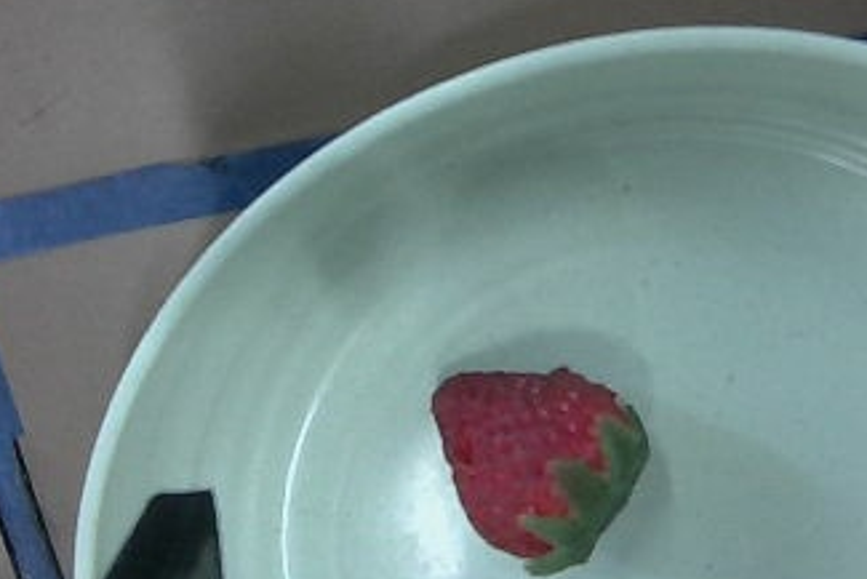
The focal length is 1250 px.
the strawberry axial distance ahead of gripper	3.1 cm
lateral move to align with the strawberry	left: 0.6 cm
